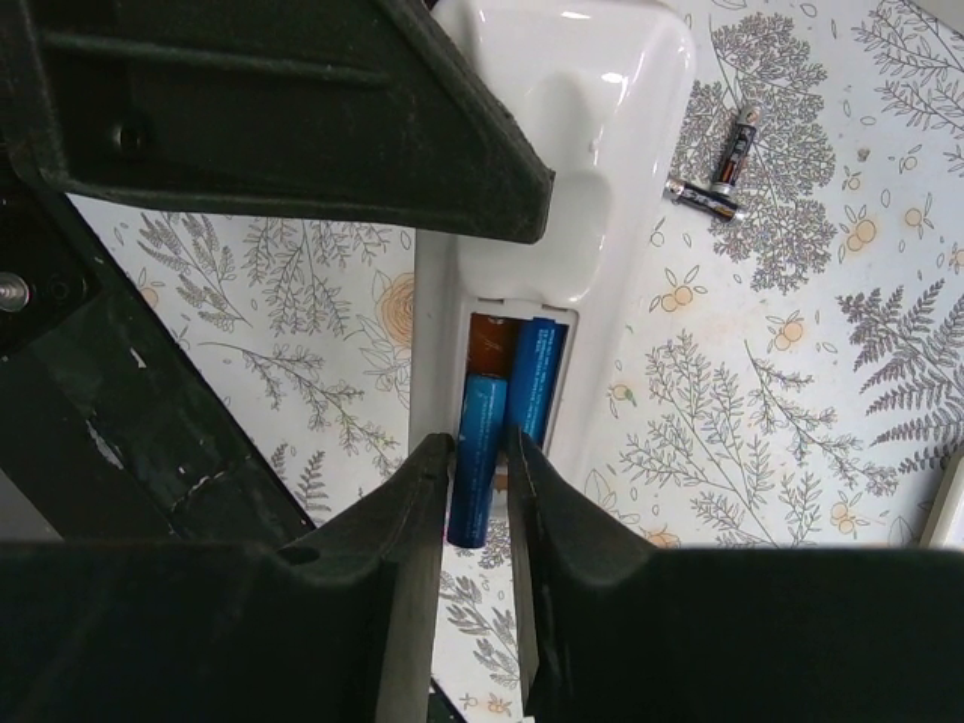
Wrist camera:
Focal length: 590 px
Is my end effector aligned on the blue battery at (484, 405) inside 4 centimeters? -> yep
